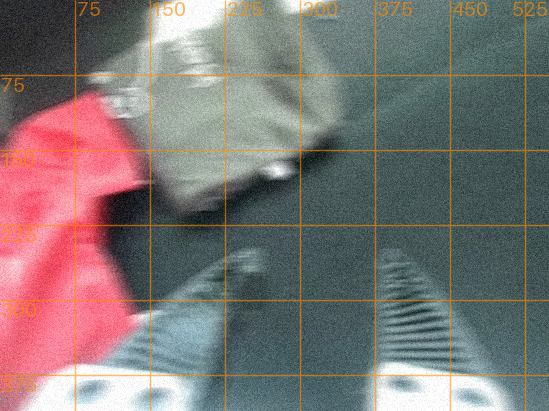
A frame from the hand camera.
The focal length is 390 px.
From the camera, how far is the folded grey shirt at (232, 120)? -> 321 mm.
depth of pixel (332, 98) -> 322 mm.
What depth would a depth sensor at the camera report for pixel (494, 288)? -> 326 mm.
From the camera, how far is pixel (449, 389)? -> 74 mm.
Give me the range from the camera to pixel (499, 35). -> 372 mm.
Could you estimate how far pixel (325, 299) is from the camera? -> 320 mm.
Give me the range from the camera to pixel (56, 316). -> 291 mm.
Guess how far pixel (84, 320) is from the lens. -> 295 mm.
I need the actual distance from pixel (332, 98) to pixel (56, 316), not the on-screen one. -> 275 mm.
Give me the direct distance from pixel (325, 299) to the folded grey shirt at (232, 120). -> 167 mm.
